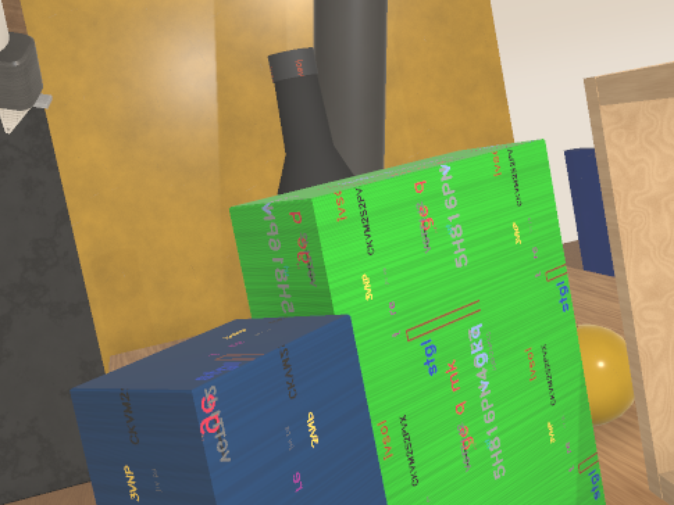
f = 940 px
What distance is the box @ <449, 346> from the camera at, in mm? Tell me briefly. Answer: Somewhere near 440 mm.
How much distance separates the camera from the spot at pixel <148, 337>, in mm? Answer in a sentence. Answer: The spot at pixel <148, 337> sits about 1296 mm away.
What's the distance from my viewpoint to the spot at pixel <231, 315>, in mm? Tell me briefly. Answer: Somewhere near 1319 mm.
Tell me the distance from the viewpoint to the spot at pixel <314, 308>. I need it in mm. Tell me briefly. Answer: Roughly 403 mm.
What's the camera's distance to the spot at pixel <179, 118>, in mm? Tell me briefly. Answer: 1279 mm.
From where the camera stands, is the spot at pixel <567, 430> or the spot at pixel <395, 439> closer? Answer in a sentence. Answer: The spot at pixel <395, 439> is nearer.
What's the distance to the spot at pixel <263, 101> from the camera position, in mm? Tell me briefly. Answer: Somewhere near 1302 mm.
